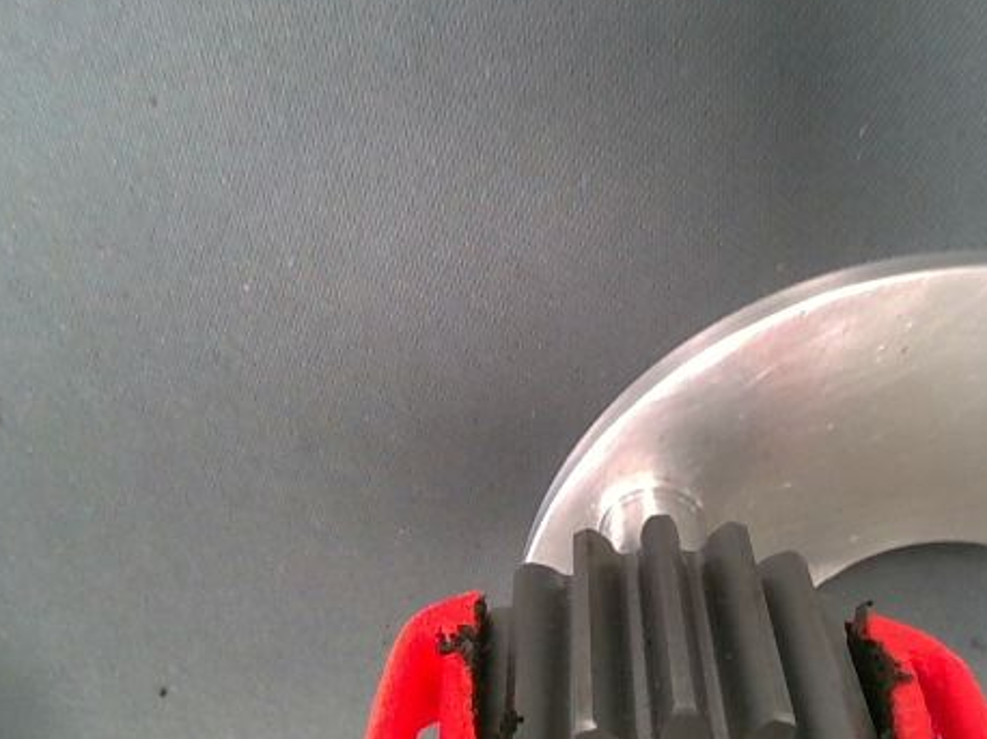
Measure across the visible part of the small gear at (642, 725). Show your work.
True size ~ 3.2 cm
Opposite edges: (516, 732), (867, 715)
Apparent size = sqrt((867 - 516)**2 + (732 - 715)**2) = 351 px
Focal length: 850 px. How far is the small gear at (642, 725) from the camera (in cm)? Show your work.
Distance = focal length * true size / apparent size = 850 * 3.2 / 351 = 7.7 cm
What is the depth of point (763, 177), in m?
0.11
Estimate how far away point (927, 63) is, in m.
0.11
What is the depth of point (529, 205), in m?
0.12
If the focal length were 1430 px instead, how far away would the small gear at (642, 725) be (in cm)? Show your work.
Distance = focal length * true size / apparent size = 1430 * 3.2 / 351 = 13.0 cm
